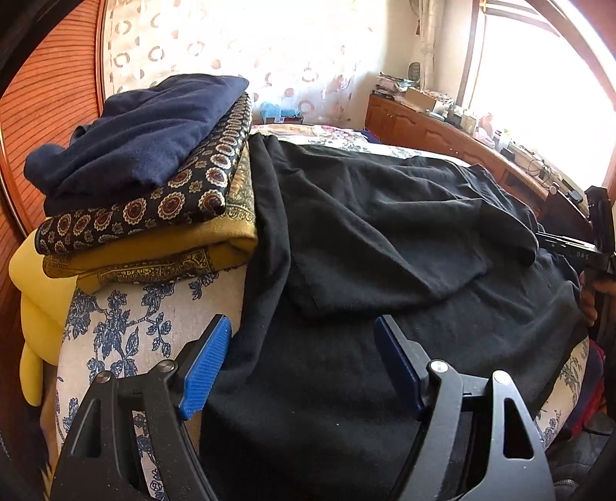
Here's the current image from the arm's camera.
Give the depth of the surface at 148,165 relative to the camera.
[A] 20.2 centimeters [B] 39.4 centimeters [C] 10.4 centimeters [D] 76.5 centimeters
C
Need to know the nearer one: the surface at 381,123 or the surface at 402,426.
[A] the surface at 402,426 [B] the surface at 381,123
A
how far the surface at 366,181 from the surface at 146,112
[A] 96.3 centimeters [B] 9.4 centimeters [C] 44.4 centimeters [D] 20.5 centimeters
D
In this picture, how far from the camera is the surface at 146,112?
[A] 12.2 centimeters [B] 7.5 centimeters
A
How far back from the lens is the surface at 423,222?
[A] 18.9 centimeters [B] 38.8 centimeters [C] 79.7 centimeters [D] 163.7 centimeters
A
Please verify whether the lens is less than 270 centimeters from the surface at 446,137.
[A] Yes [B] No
A
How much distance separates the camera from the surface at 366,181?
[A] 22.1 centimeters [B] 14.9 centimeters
A
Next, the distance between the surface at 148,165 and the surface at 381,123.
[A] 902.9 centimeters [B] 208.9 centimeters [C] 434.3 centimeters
B
